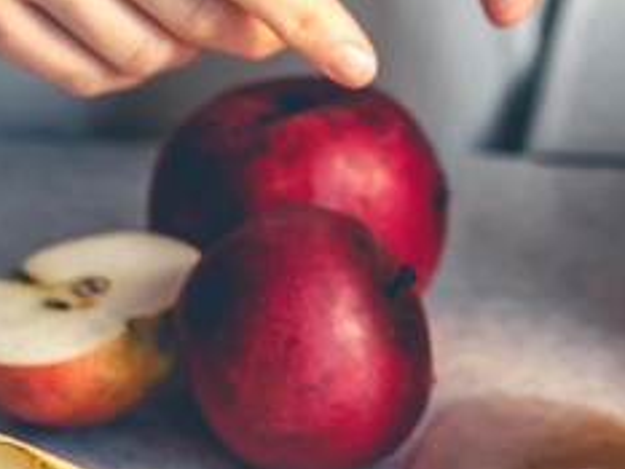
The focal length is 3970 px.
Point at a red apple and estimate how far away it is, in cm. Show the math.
Position in the image: (304, 167)
Edges: (159, 154), (446, 180)
Apparent span = √((446 - 159)² + (180 - 154)²) = 288 px
Real span ≈ 7.6 cm
Distance from the camera = focal length × real span / apparent span = 3970 × 7.6 / 288 = 104.8 cm
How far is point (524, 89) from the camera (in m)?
1.253
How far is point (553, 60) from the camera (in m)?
1.243
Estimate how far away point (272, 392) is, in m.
0.967
